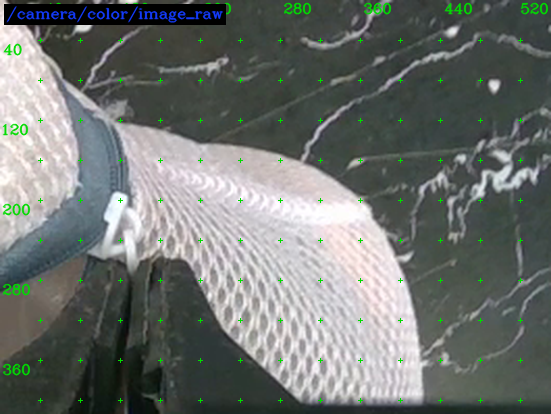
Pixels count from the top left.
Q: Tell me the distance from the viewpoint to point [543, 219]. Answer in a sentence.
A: The camera sees point [543, 219] at a depth of 34.0cm.
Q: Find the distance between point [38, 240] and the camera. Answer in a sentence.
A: Point [38, 240] has a depth from the camera of 13.7cm.
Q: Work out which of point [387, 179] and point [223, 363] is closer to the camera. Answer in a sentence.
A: Of point [387, 179] and point [223, 363], the shallower in depth is point [223, 363].
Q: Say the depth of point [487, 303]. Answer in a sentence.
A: In camera coordinates, point [487, 303] has a depth of 33.3cm.
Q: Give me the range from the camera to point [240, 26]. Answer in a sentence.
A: The distance from the camera to point [240, 26] is 35.7cm.
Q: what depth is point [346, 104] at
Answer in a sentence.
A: Point [346, 104] sits 35.0cm from the camera.
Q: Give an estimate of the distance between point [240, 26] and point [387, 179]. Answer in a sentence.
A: From point [240, 26] to point [387, 179] it is 8.4cm.
